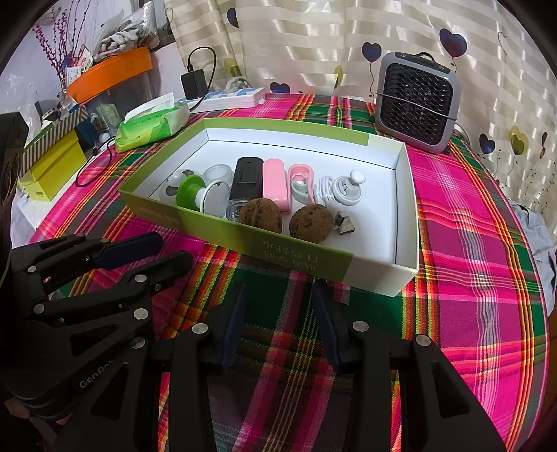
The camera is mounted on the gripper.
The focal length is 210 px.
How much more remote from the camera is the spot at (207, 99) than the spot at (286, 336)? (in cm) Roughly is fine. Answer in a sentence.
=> The camera's distance to the spot at (207, 99) is greater than its distance to the spot at (286, 336) by 25 centimetres.
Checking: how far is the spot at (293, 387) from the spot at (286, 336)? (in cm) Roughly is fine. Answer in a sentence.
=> The actual distance between the spot at (293, 387) and the spot at (286, 336) is close to 3 centimetres.
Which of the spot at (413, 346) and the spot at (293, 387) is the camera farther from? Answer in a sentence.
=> Depth comparison of the spot at (413, 346) and the spot at (293, 387): the farther is the spot at (293, 387).
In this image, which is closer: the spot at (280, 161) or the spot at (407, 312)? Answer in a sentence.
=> Between the spot at (280, 161) and the spot at (407, 312), the lens is nearest to the spot at (407, 312).
